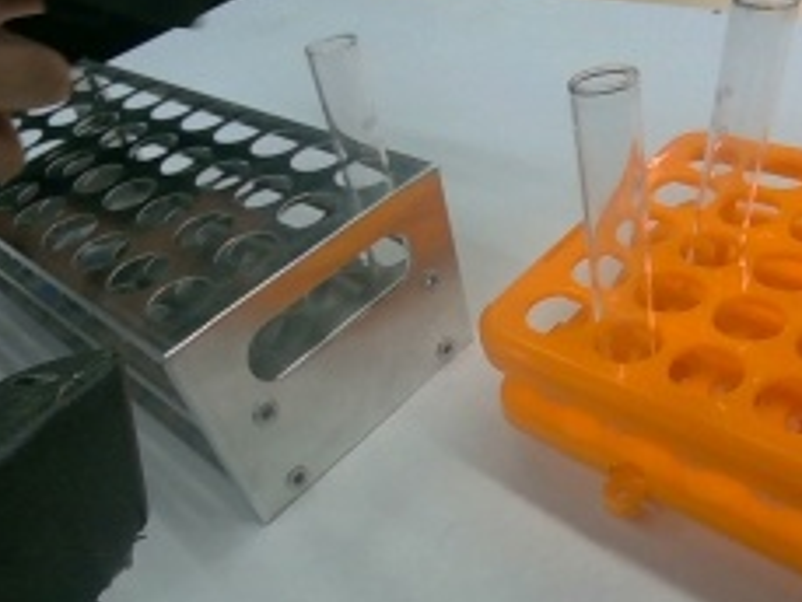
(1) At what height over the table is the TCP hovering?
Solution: around 104 mm
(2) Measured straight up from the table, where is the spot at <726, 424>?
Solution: around 49 mm
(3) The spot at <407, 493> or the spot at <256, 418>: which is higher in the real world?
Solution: the spot at <256, 418>
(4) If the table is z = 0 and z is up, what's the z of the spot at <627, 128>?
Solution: around 106 mm
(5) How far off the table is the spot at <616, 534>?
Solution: around 0 mm
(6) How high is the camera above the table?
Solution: around 188 mm
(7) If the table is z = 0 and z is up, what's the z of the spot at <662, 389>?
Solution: around 49 mm
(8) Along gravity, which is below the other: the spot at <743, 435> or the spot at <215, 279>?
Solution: the spot at <743, 435>
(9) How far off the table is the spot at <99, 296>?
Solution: around 72 mm
